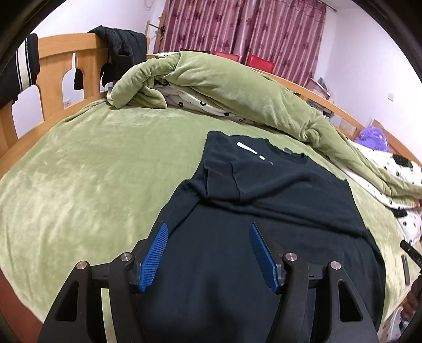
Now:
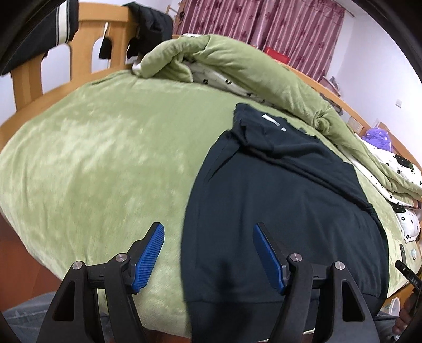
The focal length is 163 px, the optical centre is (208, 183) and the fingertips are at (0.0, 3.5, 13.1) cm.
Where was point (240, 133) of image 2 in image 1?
[202, 181]
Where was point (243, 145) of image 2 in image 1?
[203, 197]
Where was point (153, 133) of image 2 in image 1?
[109, 190]
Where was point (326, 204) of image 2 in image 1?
[309, 252]
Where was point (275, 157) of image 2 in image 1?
[244, 204]
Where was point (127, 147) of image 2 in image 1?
[83, 212]
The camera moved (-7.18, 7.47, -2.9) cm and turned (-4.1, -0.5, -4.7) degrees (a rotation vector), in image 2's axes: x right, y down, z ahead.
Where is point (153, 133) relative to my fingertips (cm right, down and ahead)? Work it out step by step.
Same point in image 1: (109, 190)
Lens distortion: too large to triangulate
Depth: about 28.5 cm
Right of the camera: about -10.3 cm
Down from the camera: about -9.6 cm
From the fingertips = (right, down, depth) - fingertips = (-10.3, -9.6, 28.5) - (0.0, 3.5, 13.1) = (-10.3, -13.1, 15.4) cm
Would the fingertips close on that exact spot? no
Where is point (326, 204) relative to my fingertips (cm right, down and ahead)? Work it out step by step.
Same point in image 1: (309, 252)
Lens distortion: too large to triangulate
Depth: about 25.8 cm
Right of the camera: about 23.2 cm
Down from the camera: about 4.1 cm
From the fingertips = (right, down, depth) - fingertips = (23.2, 4.1, 25.8) - (0.0, 3.5, 13.1) = (23.2, 0.6, 12.7) cm
Would the fingertips close on that exact spot? no
